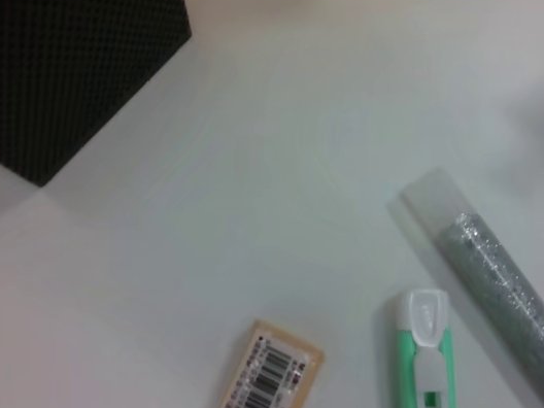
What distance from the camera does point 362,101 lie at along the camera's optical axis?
0.684 ft

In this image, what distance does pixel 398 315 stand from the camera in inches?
7.66

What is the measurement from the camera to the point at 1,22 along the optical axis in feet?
0.421

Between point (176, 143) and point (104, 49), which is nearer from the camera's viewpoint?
point (104, 49)

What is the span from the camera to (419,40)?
0.698 feet

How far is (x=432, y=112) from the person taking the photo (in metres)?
0.208

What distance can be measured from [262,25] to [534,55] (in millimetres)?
92

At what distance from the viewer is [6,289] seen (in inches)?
7.65

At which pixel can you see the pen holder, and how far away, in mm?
(54, 54), 152 mm

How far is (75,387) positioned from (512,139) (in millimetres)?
158

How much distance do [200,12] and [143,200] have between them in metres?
0.067

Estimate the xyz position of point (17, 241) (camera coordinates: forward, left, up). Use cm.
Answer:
(19.7, 7.9, -1.2)

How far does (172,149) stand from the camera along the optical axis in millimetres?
204

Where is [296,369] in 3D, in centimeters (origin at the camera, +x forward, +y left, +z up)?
(18.1, -0.7, -4.8)

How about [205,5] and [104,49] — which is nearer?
[104,49]

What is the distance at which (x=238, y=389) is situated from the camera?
0.180 metres

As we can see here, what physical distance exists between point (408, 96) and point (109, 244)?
0.356 ft
